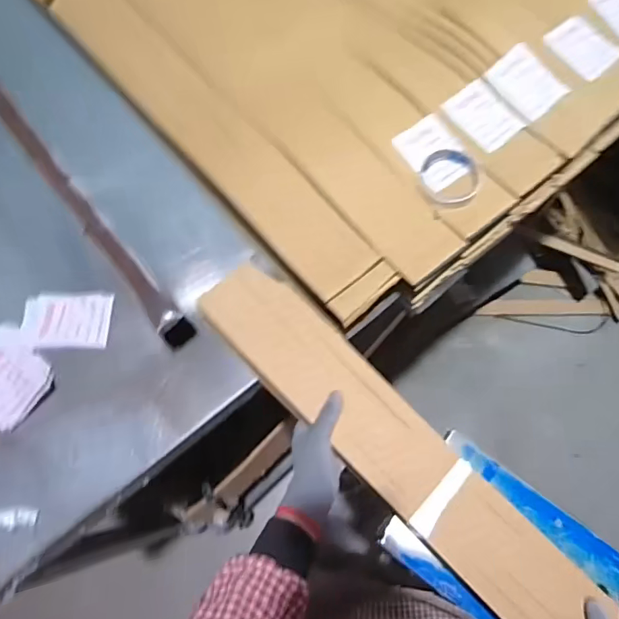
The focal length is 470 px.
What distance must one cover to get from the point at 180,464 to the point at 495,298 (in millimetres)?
1072

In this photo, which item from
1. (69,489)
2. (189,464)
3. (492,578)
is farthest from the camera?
(189,464)

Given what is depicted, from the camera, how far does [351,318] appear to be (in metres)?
0.598

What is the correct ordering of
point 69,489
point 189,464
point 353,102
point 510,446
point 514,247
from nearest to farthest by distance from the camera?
point 69,489 → point 353,102 → point 189,464 → point 514,247 → point 510,446

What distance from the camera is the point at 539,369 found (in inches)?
60.64

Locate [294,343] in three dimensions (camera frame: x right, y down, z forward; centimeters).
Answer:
(-1.8, 4.4, 60.2)

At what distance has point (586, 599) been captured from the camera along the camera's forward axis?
47.7cm

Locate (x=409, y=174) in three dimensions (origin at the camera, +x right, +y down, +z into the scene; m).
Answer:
(0.142, -0.187, 0.671)

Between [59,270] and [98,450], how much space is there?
0.924 feet

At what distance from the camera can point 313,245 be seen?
0.643 meters

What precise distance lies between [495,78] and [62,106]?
2.113ft

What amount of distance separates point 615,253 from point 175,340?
1494 millimetres

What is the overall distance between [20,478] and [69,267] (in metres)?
0.304

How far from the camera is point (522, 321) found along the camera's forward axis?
152.6 cm

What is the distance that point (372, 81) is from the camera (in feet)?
2.344

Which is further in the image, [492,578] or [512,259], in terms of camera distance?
[512,259]

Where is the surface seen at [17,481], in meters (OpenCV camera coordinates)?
(-0.363, 0.216, 0.601)

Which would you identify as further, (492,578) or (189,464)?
(189,464)

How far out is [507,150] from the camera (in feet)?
2.195

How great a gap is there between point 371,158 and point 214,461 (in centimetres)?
87.5

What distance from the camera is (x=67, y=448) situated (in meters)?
0.616

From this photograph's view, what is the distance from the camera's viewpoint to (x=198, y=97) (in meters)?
0.738
